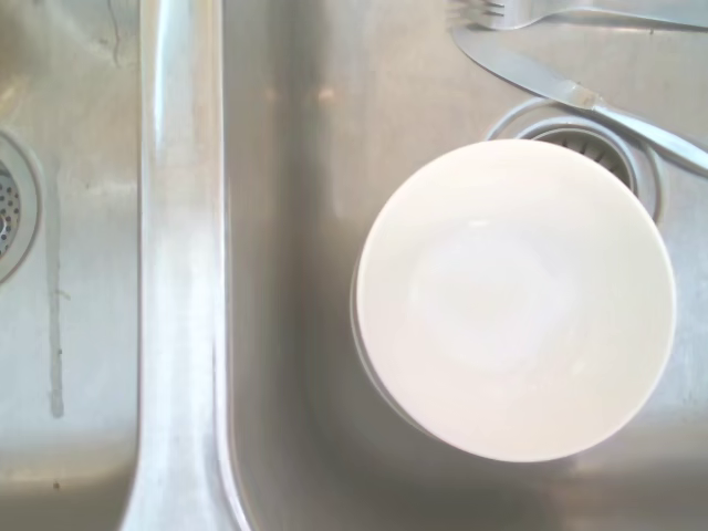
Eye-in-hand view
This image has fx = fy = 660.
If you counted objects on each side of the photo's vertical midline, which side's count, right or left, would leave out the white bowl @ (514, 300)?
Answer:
Left.
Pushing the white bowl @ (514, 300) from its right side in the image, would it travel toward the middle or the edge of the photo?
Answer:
The middle.
